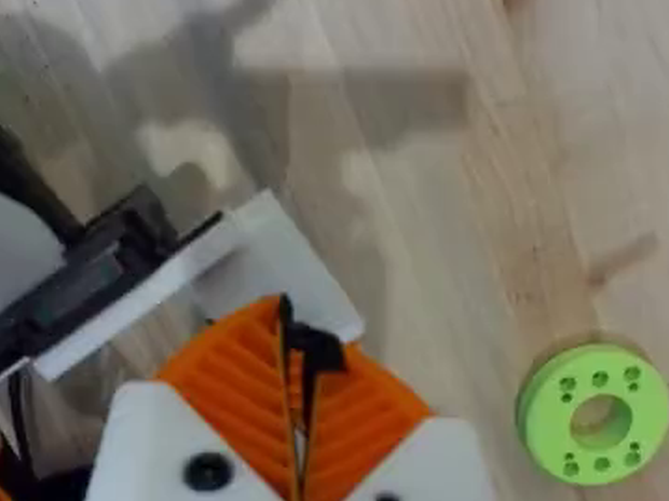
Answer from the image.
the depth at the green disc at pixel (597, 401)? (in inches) About 16.6 inches.
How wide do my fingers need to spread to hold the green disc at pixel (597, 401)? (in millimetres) About 87 millimetres, judging by the image.
